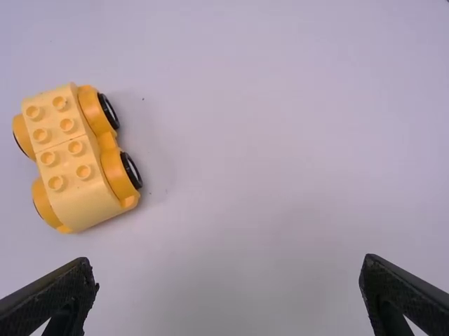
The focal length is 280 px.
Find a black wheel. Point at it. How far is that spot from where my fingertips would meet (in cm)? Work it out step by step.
Where the fingertips would meet: at (227, 271), depth ≈ 9.5 cm
Black wheel: at (133, 173), depth ≈ 17.3 cm
Ahead = object depth - fingertip depth = 17.3 - 9.5 = 7.8 cm
Right of the fingertips ≈ -5.9 cm
Down from the fingertips ≈ -3.4 cm
Total distance = sqrt(ahead^2 + right^2 + down^2) = sqrt(7.8^2 + (-5.9)^2 + (-3.4)^2) = 10.4 cm
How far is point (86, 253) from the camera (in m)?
0.181
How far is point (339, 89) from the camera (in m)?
0.222
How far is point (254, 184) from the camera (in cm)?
19.8
